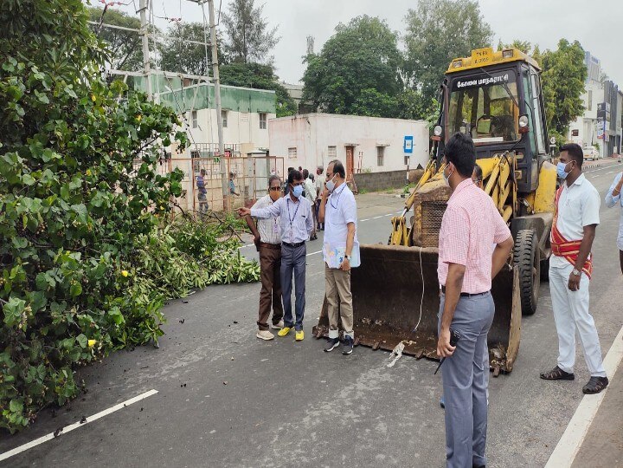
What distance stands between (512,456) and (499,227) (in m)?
1.66

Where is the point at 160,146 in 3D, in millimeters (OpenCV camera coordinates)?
(-1767, -1018, 5930)

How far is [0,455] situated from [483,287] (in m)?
3.85

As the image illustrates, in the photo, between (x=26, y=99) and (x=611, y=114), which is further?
(x=611, y=114)

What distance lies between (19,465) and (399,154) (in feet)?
99.2

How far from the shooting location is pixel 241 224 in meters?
15.8

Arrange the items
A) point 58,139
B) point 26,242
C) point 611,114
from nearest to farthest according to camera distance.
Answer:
point 26,242
point 58,139
point 611,114

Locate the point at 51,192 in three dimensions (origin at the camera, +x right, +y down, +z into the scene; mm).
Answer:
(-2103, -332, 4098)

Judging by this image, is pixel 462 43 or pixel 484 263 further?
pixel 462 43

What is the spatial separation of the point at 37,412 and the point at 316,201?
1207 cm

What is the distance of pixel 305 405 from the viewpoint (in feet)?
14.9

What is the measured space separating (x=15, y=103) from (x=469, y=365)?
4.00m

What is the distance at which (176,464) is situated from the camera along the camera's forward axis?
146 inches

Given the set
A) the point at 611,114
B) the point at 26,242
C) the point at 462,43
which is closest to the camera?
the point at 26,242

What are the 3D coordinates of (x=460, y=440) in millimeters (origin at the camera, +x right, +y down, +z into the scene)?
(940, 1300, 3191)

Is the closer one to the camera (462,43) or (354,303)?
(354,303)

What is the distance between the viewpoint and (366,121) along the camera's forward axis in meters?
28.8

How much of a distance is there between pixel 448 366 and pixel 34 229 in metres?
3.14

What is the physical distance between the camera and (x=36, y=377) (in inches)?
165

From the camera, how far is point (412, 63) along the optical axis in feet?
176

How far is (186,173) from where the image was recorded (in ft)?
54.3

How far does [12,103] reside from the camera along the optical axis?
4082mm

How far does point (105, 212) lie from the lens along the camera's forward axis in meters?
4.80
